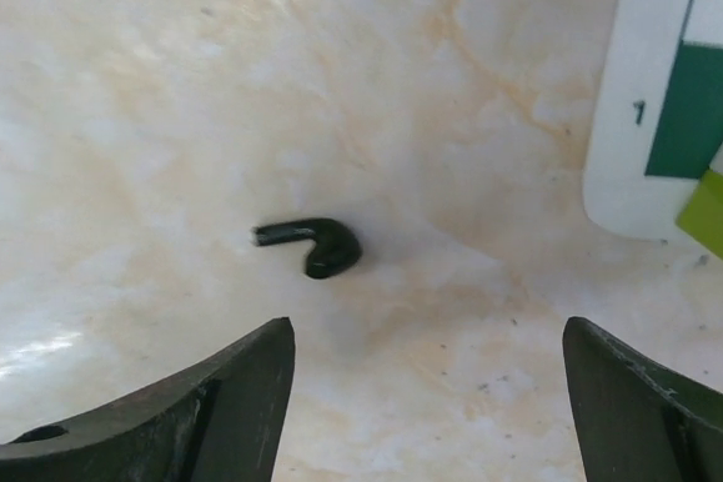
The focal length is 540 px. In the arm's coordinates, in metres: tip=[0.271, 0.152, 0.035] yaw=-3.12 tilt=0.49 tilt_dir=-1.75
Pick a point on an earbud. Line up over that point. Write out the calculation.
Earbud: at (335, 252)
Going straight down, the gripper lands at: (422, 290)
Gap right in the picture: about -0.026 m
Gap up in the picture: about 0.015 m
Picture right, in the arm's axes = (cos(yaw), sin(yaw)) = (cos(-3.12), sin(-3.12)) = (-1.000, -0.022)
Picture up, in the arm's axes = (-sin(yaw), cos(yaw)) = (0.022, -1.000)
Move = gap right * picture right + gap up * picture up = -0.026 * (-1.000, -0.022) + 0.015 * (0.022, -1.000) = (0.026, -0.014) m
Goal = tip + move = (0.271, 0.152) + (0.026, -0.014) = (0.297, 0.138) m
Distance to move = sqrt(0.026^2 + (-0.014)^2) = 0.030 m
Already lined up (within 0.02 m)? 0.030 >= 0.02, so no
